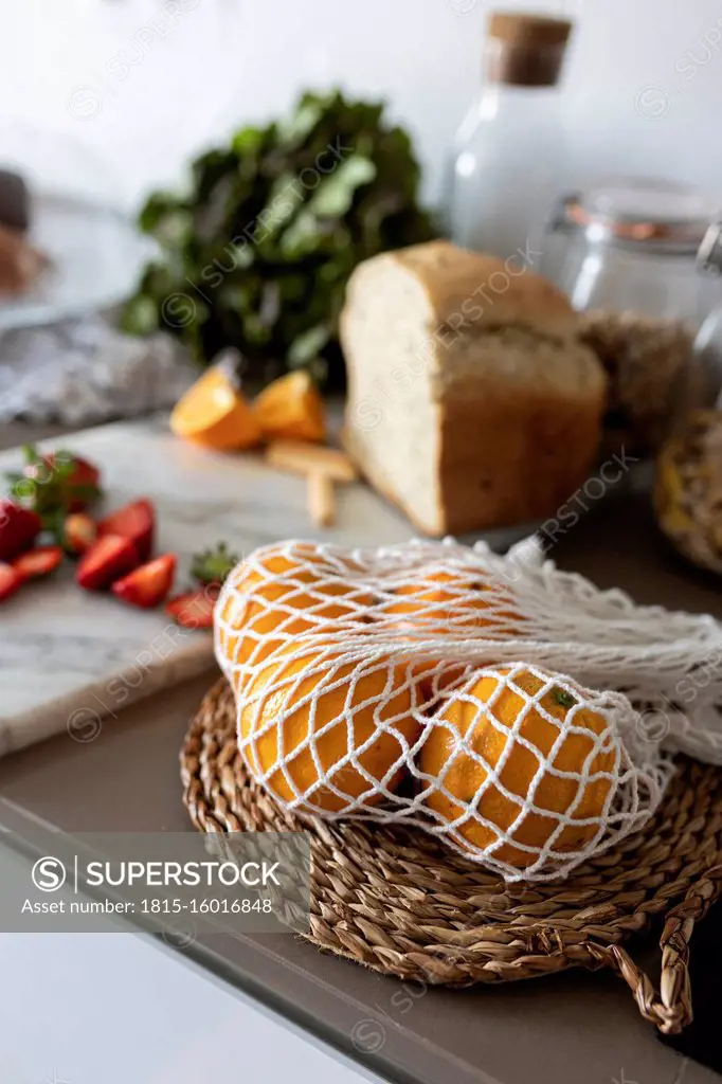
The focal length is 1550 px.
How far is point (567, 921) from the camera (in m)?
0.582
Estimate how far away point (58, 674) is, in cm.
68.2
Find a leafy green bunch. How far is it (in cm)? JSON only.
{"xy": [278, 235], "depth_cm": 96.0}
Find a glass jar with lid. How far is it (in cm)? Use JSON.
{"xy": [635, 294], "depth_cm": 85.1}
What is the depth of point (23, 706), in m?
0.658
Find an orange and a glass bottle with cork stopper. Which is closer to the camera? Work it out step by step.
Orange: at (520, 763), depth ≈ 57.9 cm
Glass bottle with cork stopper: at (511, 139), depth ≈ 92.0 cm
Compare the depths: 57.9 < 92.0
Answer: orange
